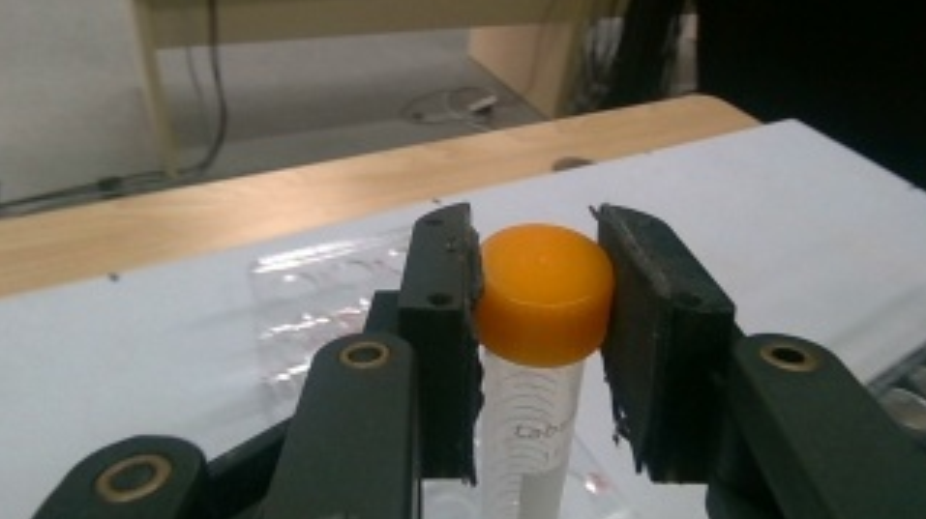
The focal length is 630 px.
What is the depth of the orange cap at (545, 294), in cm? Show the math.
True size: about 1.9 cm
Edges: (481, 289), (612, 301)
Apparent size = sqrt((612 - 481)^2 + (301 - 289)^2) = 132 px
Distance from the camera = focal length * true size / apparent size = 630 * 1.9 / 132 = 9.1 cm
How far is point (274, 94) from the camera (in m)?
1.978
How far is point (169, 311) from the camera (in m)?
0.327
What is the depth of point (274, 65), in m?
2.144
